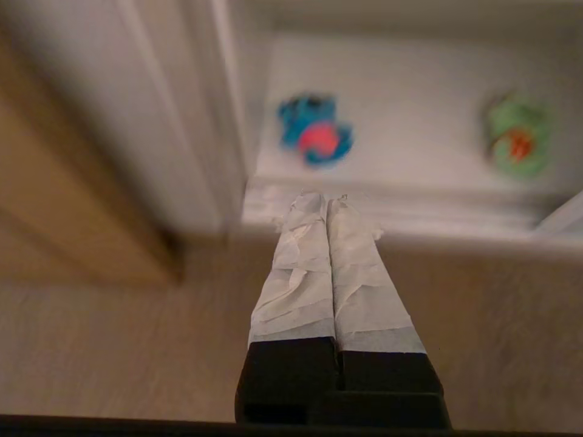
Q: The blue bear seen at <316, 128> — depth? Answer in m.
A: 0.773 m
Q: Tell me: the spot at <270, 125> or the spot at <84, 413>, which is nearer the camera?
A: the spot at <84, 413>
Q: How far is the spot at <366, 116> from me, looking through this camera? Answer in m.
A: 0.878 m
